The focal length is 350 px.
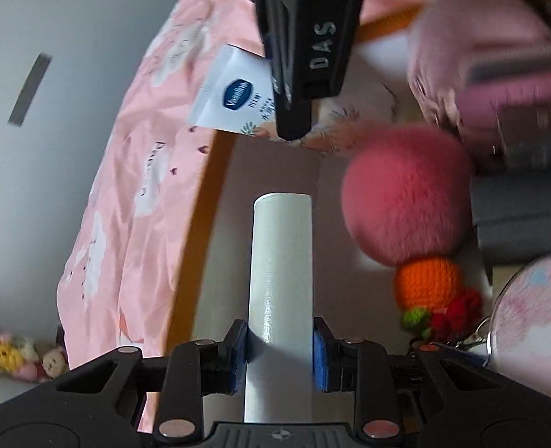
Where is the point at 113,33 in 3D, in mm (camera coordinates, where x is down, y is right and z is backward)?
(-1121, -941, -1660)

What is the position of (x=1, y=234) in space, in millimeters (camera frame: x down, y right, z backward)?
(30, -1555, -1530)

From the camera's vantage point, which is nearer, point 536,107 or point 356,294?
point 536,107

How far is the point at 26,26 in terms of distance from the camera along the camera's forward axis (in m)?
1.36

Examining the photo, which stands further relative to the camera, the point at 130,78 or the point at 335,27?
the point at 130,78

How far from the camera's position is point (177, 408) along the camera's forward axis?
65mm

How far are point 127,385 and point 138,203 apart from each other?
1.888 feet

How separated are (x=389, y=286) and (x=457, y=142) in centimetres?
10.1

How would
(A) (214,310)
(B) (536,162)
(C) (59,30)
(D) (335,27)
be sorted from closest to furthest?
1. (D) (335,27)
2. (B) (536,162)
3. (A) (214,310)
4. (C) (59,30)

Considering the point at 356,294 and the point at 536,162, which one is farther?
the point at 356,294

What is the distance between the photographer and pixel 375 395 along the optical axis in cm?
7.1

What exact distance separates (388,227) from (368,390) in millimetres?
92

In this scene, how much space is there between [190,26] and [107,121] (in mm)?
1278

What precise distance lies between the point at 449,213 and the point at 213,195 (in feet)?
0.43

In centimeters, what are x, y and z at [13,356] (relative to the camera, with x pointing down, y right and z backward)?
(72.9, -151.5, -147.8)

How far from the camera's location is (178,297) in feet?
0.59

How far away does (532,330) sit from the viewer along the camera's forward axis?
0.11 metres

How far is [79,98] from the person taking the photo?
5.442 ft

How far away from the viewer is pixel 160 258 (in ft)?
1.28

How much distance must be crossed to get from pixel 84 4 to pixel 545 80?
2236 mm

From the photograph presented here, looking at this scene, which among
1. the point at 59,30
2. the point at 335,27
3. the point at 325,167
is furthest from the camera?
the point at 59,30

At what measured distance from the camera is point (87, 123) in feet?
5.64

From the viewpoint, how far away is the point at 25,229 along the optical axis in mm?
1614
